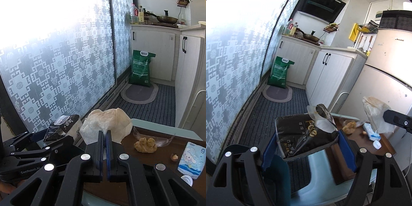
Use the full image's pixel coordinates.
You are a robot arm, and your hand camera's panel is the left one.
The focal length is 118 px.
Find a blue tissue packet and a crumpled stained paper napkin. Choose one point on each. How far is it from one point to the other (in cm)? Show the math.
Blue tissue packet: at (193, 159), depth ≈ 16.8 cm
Crumpled stained paper napkin: at (106, 123), depth ≈ 12.6 cm
Difference across the image ≈ 20.0 cm
Depth difference = 16.8 - 12.6 = 4.2 cm
Distance = √(difference across the image² + depth difference²) = √(20.0² + 4.2²) = 20.4 cm
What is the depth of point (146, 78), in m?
1.298
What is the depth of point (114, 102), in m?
1.131
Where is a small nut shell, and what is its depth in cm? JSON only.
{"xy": [174, 157], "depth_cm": 19.3}
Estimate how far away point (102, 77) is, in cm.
90.7
